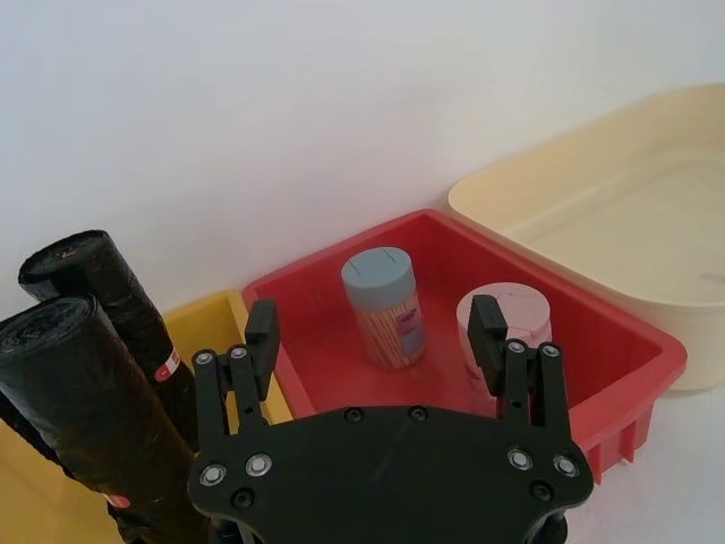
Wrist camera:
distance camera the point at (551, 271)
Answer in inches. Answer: That's 11.4 inches.
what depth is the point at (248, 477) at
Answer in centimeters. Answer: That's 10.1 centimeters.
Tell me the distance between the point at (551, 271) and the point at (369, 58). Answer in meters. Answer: They're about 0.214 meters apart.
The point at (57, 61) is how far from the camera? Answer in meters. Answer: 0.262 meters from the camera.
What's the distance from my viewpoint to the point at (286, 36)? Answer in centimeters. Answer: Close to 31.7 centimeters.
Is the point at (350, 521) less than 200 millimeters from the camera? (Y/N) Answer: Y
